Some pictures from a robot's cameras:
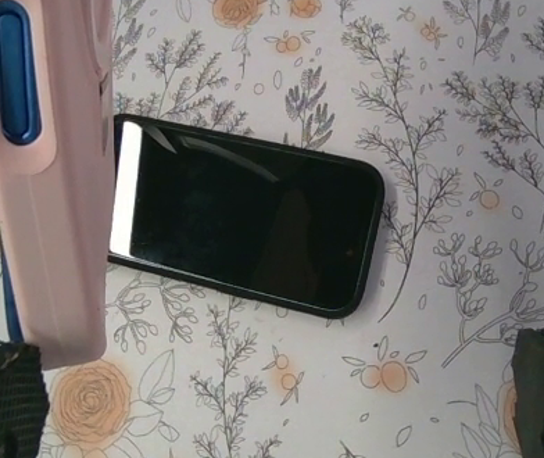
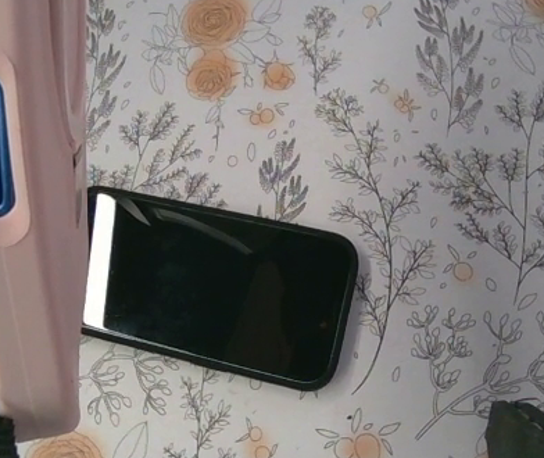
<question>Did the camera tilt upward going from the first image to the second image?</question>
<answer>yes</answer>
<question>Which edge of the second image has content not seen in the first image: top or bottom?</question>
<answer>top</answer>
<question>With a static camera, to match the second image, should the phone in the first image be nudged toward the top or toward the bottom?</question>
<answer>toward the bottom</answer>
